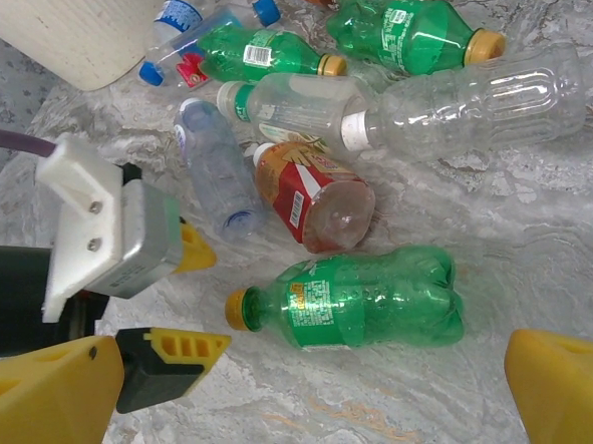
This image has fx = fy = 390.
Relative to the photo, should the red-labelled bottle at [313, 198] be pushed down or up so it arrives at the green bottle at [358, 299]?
down
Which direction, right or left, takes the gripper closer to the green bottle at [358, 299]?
right
